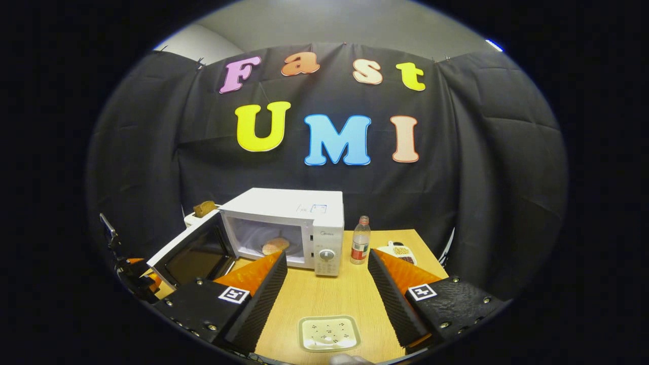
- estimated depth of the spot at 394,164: 79.4 centimetres
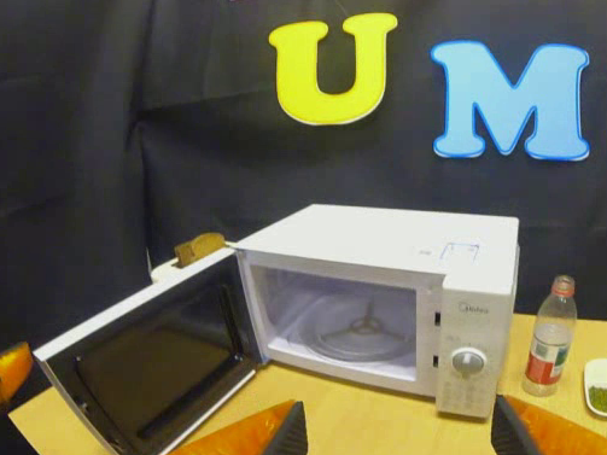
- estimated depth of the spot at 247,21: 93.2 centimetres
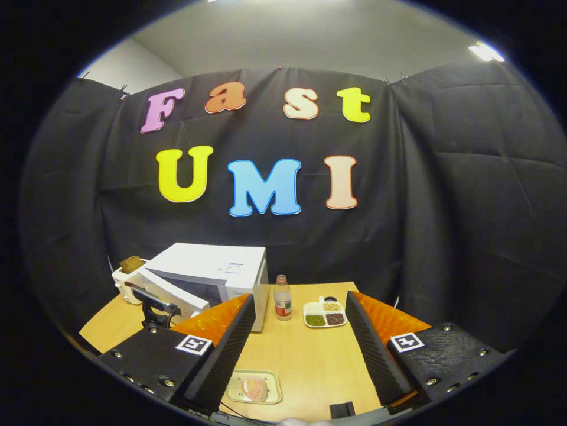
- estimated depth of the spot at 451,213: 54.1 centimetres
